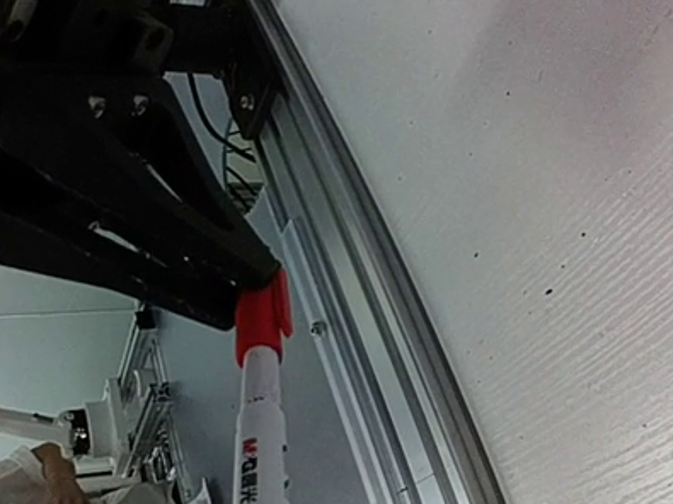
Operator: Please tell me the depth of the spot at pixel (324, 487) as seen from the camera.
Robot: 40.9 cm.
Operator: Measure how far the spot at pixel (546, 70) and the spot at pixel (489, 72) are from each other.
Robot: 3.5 cm.
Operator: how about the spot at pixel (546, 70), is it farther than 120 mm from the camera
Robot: Yes.
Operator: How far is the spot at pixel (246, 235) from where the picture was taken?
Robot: 15.6 cm.
